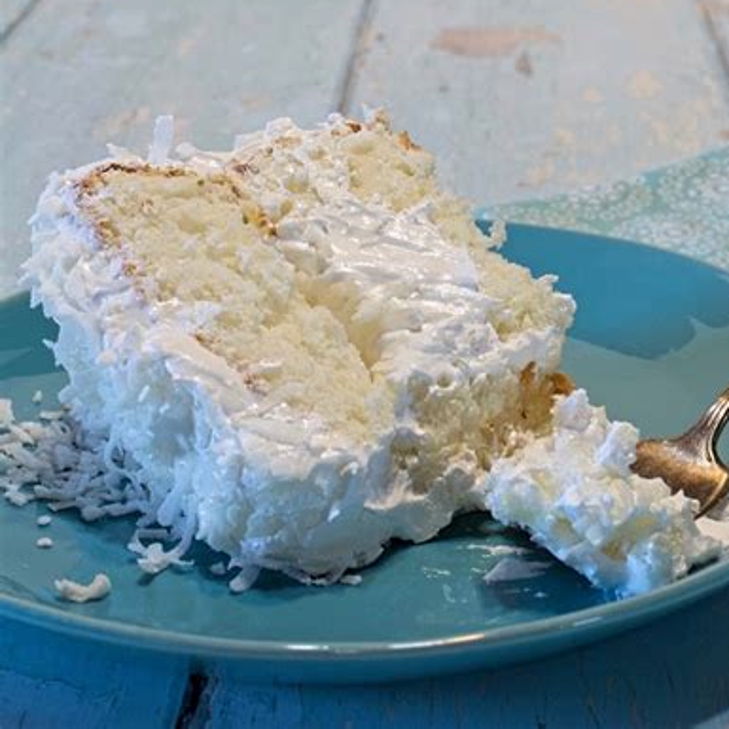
Along its longest axis, the cake crumb @ (x=84, y=589) measures 1.2 cm.
